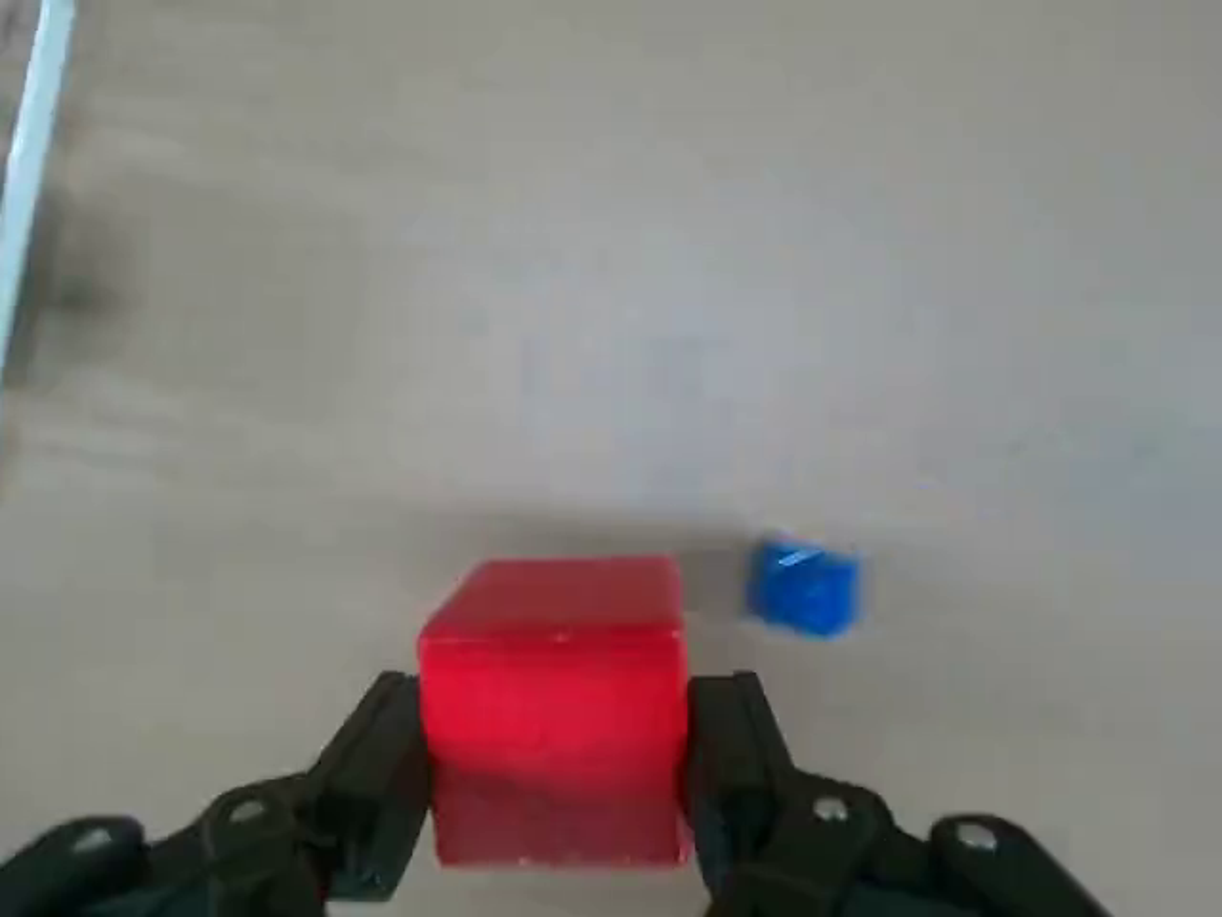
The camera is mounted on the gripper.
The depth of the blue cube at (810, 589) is 279 millimetres.
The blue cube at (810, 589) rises 47 millimetres from the work surface.
